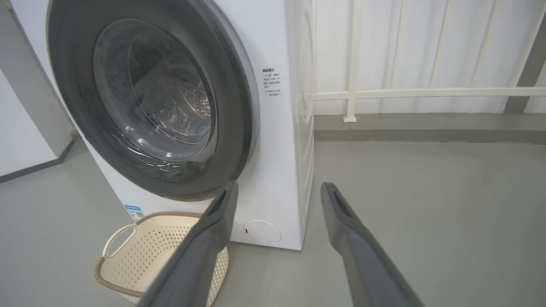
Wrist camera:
**Question:** What's the 3D distance pixel x=264, y=171 to pixel x=82, y=213? Report lengths in meters.
**Answer:** The 3D distance between pixel x=264, y=171 and pixel x=82, y=213 comes to 0.903 meters.

**Question:** Give the depth of pixel x=264, y=171 relative to the camera. Report lengths in meters.
**Answer:** The camera depth at pixel x=264, y=171 is 0.461 meters.

**Question:** Distance of pixel x=82, y=110 from the lens? Report lengths in meters.
**Answer:** The camera depth at pixel x=82, y=110 is 0.467 meters.

**Question:** Is pixel x=78, y=281 in front of pixel x=82, y=213, as seen from the camera?
**Answer:** Yes

**Question:** Estimate the camera's range to pixel x=367, y=82. Report lengths in meters.
**Answer:** The camera is separated from pixel x=367, y=82 by 1.109 meters.

